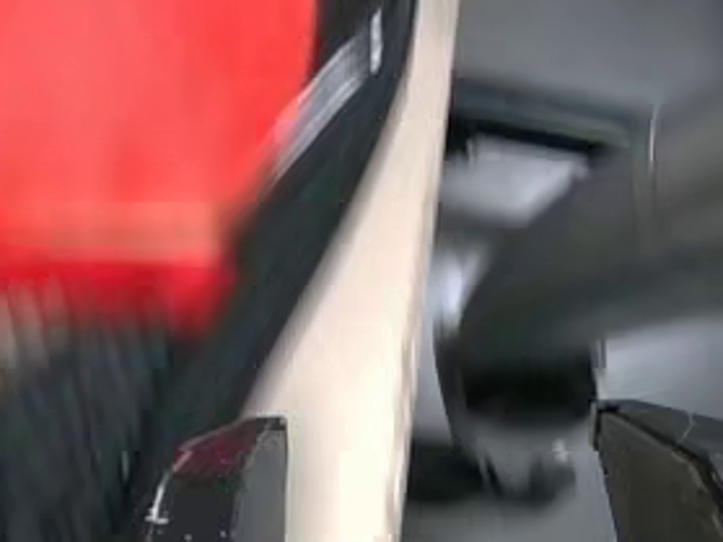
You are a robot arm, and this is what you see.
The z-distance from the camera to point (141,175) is 7 inches.
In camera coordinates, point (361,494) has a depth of 7 inches.
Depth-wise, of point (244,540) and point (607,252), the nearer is point (244,540).
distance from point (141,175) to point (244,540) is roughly 4 inches
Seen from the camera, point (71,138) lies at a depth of 7 inches.
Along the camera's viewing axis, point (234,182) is 7 inches out.
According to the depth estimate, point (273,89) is 7 inches from the camera.
